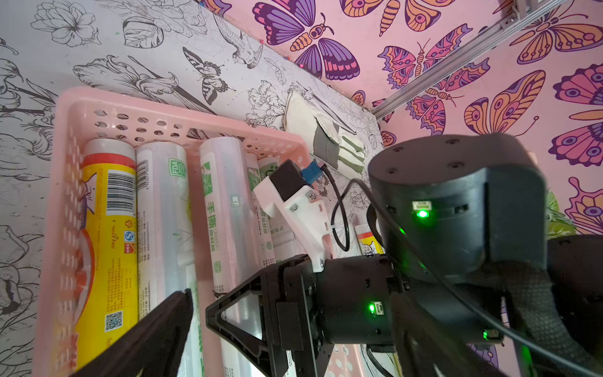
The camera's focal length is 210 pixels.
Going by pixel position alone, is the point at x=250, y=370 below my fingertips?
yes
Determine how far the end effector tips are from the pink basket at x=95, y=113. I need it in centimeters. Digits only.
21.1
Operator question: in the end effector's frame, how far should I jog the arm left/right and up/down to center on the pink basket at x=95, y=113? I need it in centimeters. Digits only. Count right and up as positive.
-16.4, 5.9
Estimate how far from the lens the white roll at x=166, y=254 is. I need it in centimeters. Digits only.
19.1
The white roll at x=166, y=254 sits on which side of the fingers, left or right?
left
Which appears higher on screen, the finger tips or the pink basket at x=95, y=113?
the pink basket at x=95, y=113
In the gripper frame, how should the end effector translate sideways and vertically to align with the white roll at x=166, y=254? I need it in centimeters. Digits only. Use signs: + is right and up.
-11.4, -5.1
